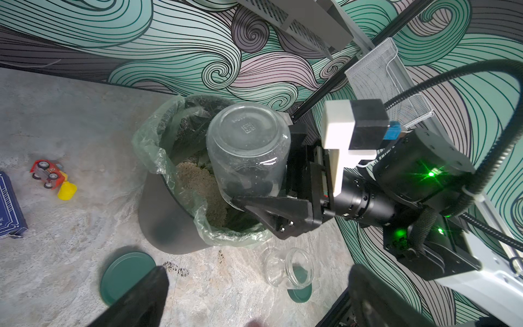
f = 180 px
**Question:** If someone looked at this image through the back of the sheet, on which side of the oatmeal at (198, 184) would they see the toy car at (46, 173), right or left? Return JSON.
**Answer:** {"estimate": "right"}

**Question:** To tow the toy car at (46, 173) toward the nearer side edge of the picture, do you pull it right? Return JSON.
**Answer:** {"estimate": "no"}

